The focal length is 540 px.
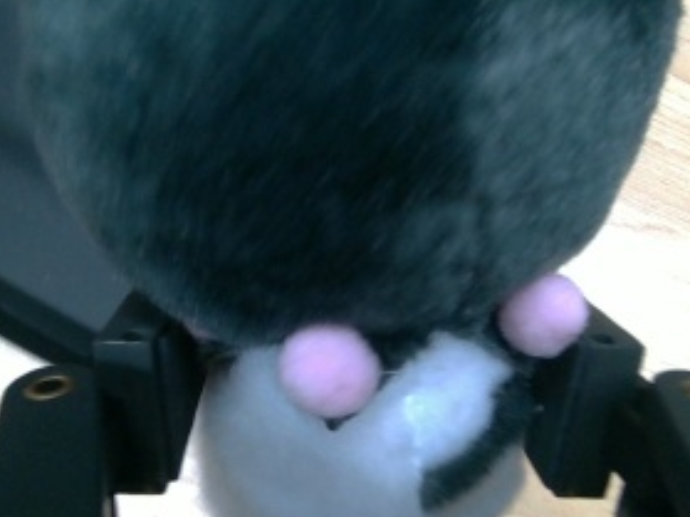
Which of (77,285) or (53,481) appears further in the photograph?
(77,285)

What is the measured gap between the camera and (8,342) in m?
0.175

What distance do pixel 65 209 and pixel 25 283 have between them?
30 mm

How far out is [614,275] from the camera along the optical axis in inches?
7.74

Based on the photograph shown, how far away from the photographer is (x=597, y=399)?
7.7 centimetres

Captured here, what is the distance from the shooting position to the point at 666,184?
203 millimetres

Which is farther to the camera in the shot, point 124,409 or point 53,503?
point 124,409

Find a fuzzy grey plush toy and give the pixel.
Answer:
[342,137]

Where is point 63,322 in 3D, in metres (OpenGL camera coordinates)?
(-0.098, -0.022, -0.178)

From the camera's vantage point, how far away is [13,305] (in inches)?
6.95

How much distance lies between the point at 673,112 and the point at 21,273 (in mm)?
243

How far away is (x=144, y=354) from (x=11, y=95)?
0.174m

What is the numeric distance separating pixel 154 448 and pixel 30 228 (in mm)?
147

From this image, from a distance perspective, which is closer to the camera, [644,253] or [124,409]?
[124,409]

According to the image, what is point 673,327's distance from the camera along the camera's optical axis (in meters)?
0.195

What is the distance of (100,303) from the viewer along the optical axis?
181 mm

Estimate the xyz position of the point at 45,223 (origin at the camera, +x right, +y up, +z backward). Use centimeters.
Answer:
(-10.8, 1.3, -18.5)

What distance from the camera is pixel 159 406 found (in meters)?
0.070
